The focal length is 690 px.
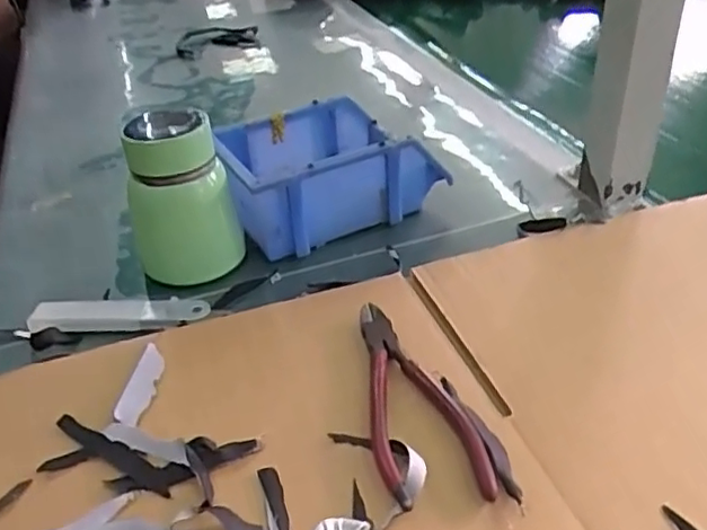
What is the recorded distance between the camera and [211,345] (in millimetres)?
482

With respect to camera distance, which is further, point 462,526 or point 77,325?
point 77,325

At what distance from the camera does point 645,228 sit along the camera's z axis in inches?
20.65

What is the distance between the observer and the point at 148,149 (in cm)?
47.5

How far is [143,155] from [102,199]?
215 millimetres

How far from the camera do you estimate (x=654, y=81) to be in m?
0.529

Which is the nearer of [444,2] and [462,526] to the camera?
[462,526]

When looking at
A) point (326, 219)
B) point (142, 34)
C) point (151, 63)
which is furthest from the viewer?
point (142, 34)

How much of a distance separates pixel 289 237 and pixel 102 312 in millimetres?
152

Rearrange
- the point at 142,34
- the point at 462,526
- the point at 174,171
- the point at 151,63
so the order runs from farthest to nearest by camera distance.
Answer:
the point at 142,34, the point at 151,63, the point at 174,171, the point at 462,526

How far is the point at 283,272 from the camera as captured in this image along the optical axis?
541 millimetres

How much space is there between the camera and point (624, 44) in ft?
1.654

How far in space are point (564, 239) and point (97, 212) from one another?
0.426 metres

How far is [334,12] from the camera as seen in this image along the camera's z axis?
3.866 feet

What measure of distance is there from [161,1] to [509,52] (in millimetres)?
643

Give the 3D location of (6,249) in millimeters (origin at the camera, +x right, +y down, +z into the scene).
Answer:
(-301, -13, 593)

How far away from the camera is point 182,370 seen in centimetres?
48.2

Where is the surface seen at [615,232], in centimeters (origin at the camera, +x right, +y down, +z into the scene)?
(20.0, -2.5, 52.4)

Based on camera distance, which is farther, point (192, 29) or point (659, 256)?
point (192, 29)

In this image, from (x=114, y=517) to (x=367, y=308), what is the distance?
0.200m

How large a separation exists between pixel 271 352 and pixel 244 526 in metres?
0.154

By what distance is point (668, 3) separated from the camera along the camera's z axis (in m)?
0.501

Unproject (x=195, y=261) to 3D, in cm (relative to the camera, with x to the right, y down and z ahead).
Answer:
(-12.3, -0.3, 53.6)
